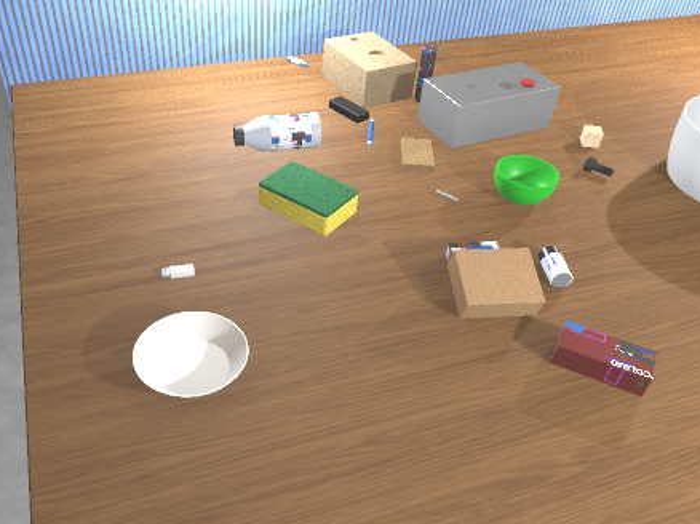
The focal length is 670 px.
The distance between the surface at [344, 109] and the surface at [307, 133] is 14.0 centimetres.
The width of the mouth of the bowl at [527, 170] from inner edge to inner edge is 8.1 centimetres.
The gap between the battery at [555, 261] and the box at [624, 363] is 8.3 centimetres.
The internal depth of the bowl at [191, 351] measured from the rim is 2.4 centimetres.
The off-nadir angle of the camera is 50°.
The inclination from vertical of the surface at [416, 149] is 90°.
